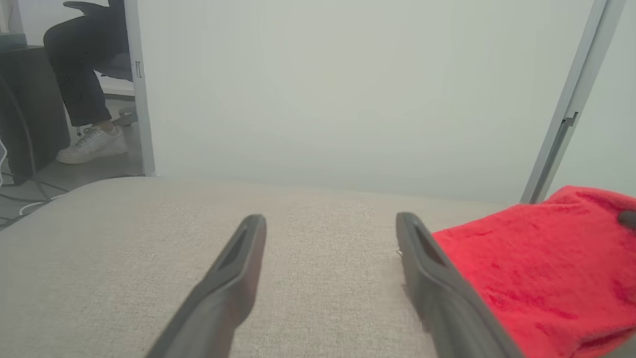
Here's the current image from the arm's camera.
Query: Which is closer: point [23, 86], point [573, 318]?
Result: point [573, 318]
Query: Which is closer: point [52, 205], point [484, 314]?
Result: point [484, 314]
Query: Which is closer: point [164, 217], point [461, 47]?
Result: point [164, 217]
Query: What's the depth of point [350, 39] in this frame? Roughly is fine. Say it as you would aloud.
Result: sixty-nine centimetres
